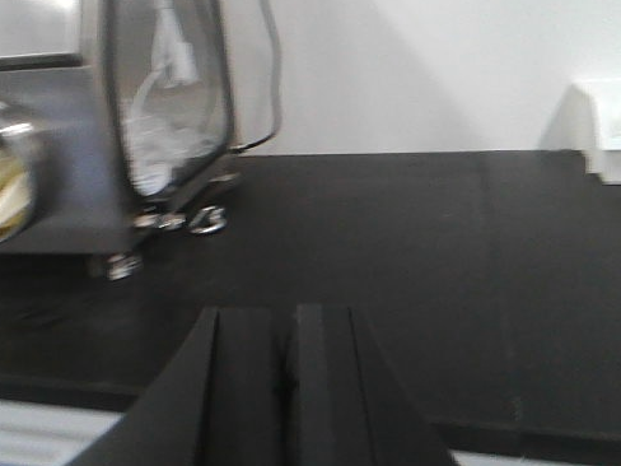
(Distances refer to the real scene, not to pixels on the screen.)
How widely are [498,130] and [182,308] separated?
27.79 inches

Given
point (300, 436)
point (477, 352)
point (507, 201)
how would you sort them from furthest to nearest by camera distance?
point (507, 201), point (477, 352), point (300, 436)

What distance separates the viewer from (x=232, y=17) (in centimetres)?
111.2

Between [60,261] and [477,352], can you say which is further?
[60,261]

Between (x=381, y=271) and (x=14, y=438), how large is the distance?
14.42 inches

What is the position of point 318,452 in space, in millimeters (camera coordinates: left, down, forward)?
(-1, 27, 80)

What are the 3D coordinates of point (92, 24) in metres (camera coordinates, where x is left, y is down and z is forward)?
(0.206, -0.196, 0.573)

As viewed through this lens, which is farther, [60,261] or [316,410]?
[60,261]

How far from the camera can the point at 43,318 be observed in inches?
23.46

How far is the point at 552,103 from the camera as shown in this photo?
3.448 feet

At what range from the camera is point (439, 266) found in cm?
64.1

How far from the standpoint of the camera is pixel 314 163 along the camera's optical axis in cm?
104.6

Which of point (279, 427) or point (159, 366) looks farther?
point (159, 366)

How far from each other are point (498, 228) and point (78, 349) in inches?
17.95

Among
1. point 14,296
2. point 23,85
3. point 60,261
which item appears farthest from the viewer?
point 60,261

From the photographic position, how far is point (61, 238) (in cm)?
65.3

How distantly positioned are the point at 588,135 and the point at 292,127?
0.499 meters

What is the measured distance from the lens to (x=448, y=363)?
19.19 inches

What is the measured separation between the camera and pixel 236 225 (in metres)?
0.795

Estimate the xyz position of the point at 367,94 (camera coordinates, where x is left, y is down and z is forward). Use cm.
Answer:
(-10.2, -24.8, 111.8)

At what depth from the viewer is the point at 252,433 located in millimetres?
86

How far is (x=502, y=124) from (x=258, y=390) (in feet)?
3.489

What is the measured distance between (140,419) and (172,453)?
1.1 cm
